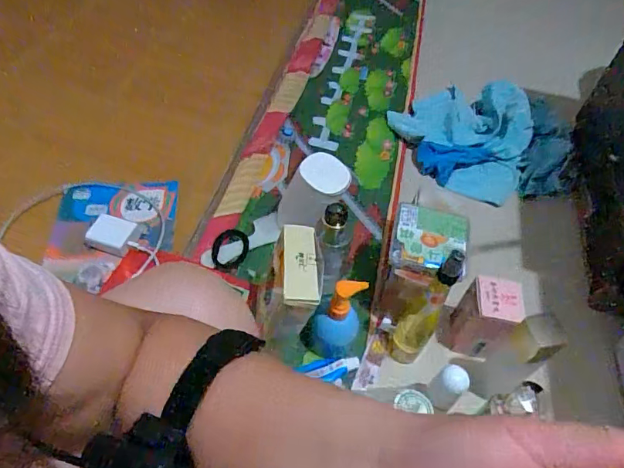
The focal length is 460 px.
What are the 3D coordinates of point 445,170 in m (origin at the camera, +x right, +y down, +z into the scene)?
(0.255, -0.123, 0.880)

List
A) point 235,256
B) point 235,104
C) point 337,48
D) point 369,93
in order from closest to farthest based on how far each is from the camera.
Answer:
point 235,256 < point 235,104 < point 369,93 < point 337,48

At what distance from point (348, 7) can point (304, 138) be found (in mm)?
534

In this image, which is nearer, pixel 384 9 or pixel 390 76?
pixel 390 76

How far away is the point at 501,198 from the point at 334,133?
0.35m

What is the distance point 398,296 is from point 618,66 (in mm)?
608

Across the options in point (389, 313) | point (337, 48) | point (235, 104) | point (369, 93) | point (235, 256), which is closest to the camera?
point (389, 313)

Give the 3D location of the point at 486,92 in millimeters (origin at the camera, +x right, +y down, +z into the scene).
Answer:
(363, -296, 952)

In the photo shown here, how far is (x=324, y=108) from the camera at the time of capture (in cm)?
96.0

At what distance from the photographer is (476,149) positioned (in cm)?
89.5

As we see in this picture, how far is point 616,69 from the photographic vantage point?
2.734ft

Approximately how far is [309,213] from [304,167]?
0.07m

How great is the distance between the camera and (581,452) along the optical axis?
190mm

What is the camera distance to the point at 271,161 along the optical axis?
843 mm

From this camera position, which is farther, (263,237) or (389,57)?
(389,57)

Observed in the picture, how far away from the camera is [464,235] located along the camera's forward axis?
615mm

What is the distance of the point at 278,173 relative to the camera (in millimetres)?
832

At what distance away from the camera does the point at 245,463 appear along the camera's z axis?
248 millimetres

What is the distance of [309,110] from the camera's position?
95.2 cm

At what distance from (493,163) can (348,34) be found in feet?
1.74

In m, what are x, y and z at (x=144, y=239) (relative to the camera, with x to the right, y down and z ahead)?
(-0.266, 0.009, 0.713)

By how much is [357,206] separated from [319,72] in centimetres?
46.0
